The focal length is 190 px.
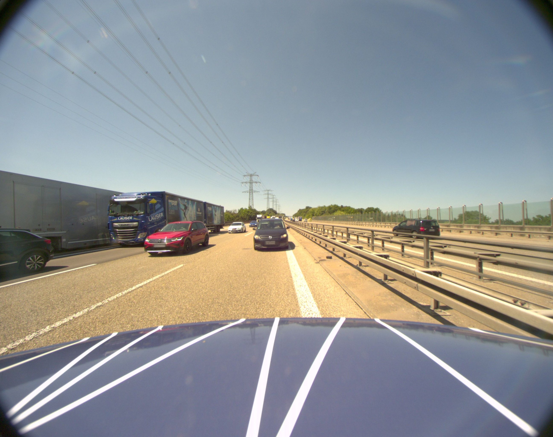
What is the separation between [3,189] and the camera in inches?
339

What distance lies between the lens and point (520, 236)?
1872 cm

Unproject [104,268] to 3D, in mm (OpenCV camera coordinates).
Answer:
(-6575, 1809, 7394)

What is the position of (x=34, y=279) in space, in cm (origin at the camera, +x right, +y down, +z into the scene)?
(-772, 185, 615)

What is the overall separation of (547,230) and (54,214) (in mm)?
36537

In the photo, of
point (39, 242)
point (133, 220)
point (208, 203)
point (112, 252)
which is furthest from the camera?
point (208, 203)

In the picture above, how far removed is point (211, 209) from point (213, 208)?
790 millimetres

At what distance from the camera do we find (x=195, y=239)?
10388 millimetres

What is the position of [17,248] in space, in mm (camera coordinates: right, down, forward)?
(-8095, 862, 6046)

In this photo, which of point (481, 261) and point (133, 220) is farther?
point (133, 220)

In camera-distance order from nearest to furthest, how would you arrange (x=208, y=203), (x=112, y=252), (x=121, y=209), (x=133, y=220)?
(x=112, y=252) → (x=133, y=220) → (x=121, y=209) → (x=208, y=203)

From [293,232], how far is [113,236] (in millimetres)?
16223

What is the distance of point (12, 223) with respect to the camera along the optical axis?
8.84m

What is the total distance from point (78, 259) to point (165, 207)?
6183 millimetres

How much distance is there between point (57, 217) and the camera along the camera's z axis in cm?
1068

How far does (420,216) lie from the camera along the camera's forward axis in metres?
33.0

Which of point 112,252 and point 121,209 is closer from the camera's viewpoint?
point 112,252

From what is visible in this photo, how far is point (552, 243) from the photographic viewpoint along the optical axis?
15.0 m

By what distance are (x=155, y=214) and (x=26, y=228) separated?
5.58 metres

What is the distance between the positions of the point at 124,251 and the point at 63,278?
19.4 feet

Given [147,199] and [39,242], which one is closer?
[39,242]

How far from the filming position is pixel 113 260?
8937 mm

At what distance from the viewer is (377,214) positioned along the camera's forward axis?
46915mm
